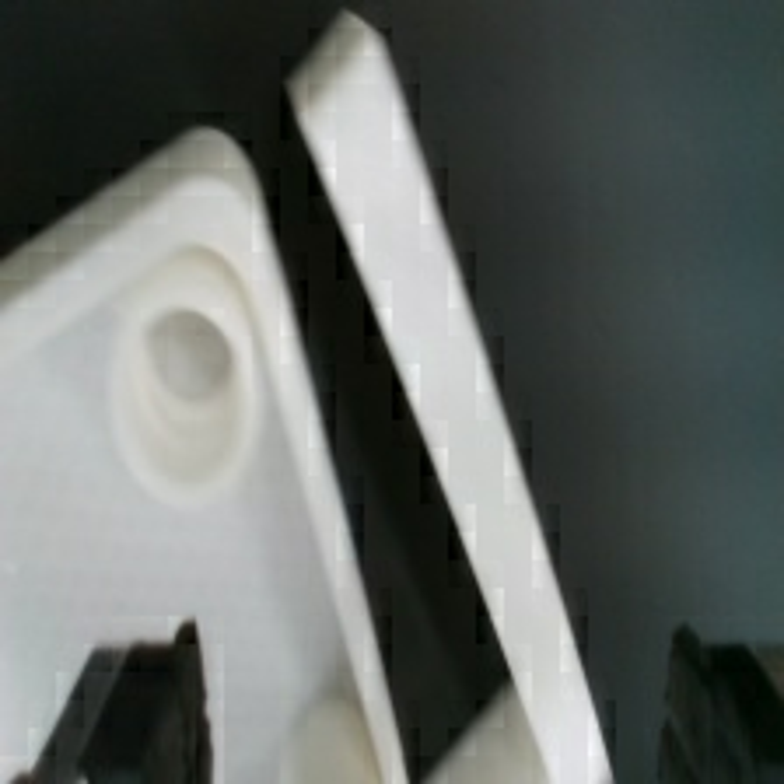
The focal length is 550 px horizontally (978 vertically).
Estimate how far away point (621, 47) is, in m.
0.170
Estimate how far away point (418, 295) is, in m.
0.141
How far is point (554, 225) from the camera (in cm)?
17.9
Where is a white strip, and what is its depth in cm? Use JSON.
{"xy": [348, 103], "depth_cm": 12.8}
